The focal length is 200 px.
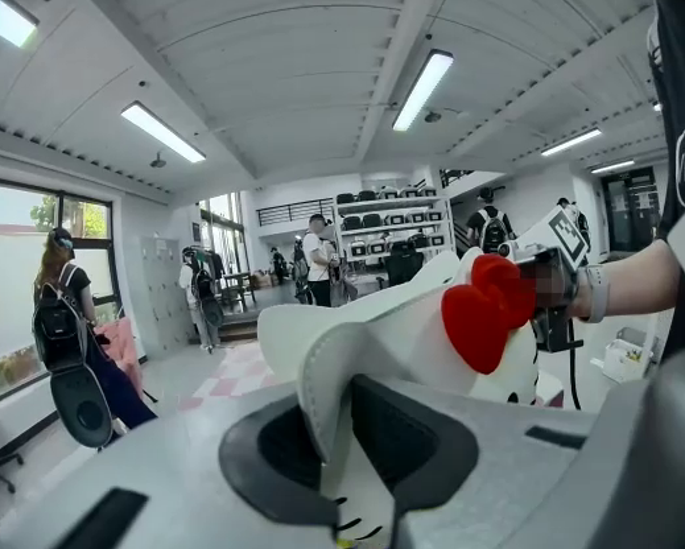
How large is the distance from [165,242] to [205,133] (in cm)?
187.4

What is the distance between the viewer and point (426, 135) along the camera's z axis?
2904 millimetres

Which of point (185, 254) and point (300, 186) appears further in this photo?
point (300, 186)

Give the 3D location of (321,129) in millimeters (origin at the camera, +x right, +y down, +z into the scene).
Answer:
(-299, -2118, 2540)

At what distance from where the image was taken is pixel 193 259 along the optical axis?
257.0 centimetres

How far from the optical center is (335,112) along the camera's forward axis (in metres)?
2.184

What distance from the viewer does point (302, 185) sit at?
5.369 meters

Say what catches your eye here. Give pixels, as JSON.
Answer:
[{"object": "red bow", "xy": [487, 313]}]

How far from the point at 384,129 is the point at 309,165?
4.999 ft

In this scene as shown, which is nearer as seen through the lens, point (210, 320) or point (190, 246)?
point (210, 320)

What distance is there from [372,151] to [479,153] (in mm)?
2409

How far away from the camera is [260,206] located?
5378 mm

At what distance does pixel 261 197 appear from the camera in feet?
17.745

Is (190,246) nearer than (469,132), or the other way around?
(469,132)

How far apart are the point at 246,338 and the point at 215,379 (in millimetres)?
3036

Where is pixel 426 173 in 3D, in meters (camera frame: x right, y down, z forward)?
(1.745, -2.089, 3.704)

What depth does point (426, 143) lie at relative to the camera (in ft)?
10.404

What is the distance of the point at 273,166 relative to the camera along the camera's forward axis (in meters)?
3.398
